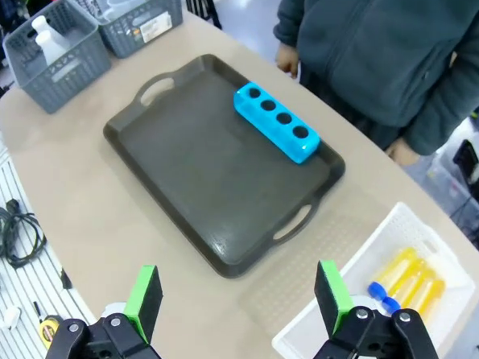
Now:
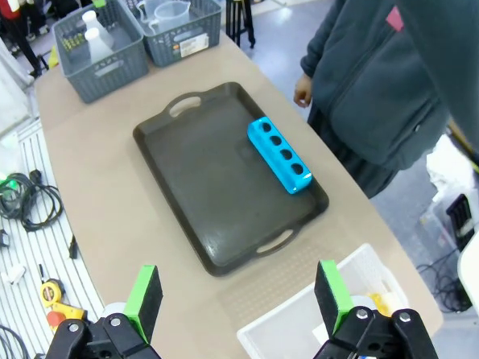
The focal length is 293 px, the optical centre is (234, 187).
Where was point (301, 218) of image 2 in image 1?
[317, 189]
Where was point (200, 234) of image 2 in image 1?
[203, 232]
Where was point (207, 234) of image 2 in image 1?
[211, 230]
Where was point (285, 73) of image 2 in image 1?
[258, 53]
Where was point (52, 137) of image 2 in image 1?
[20, 158]
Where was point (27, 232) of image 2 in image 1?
[15, 269]
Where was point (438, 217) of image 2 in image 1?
[445, 168]
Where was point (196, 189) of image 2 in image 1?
[188, 180]
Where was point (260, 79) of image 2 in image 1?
[236, 47]
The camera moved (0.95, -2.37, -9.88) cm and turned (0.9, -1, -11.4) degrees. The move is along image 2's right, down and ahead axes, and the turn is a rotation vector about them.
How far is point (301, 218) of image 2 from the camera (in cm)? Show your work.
Match in image 1: (317, 189)
Lens distortion: small
Corrected for the turn = (317, 189) rotated by (-0.9, 1, 11.4) degrees = (320, 211)
Disparity in x = 320 − 301 = 19 px
Pixels from centre = 320 − 234 = 86 px
Depth = (focal length × move right − pixels from centre × move ahead) ÷ disparity = (293 × 0.95 − 86 × (-9.88)) ÷ 19 = (278.35 − (-849.68)) ÷ 19 = 1128.03 ÷ 19 = 59.4 cm
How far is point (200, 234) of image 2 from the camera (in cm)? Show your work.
Match in image 1: (203, 232)
Lens distortion: small
Corrected for the turn = (203, 232) rotated by (-0.9, 1, 11.4) degrees = (199, 230)
Disparity in y = 230 − 234 = -4 px, too small to triangulate
Depth ≈ 57.5 cm
